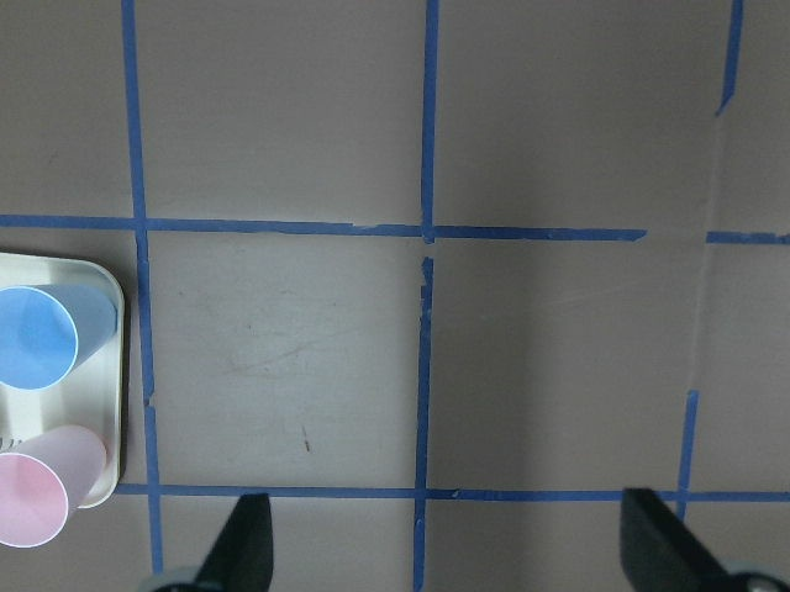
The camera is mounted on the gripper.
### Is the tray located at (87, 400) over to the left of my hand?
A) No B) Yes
B

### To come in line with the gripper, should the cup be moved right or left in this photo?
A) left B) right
B

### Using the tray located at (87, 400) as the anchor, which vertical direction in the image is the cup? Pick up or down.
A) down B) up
A

